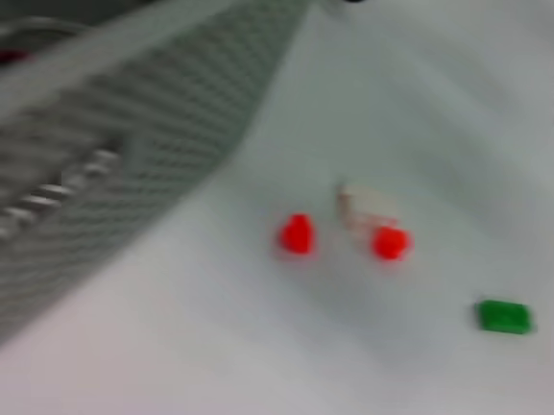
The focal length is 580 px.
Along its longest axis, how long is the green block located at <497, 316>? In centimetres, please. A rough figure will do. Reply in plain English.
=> 3 centimetres end to end.
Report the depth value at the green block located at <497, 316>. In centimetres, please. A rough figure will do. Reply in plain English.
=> 33 centimetres, roughly.
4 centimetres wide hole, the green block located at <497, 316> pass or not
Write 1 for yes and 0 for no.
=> 1
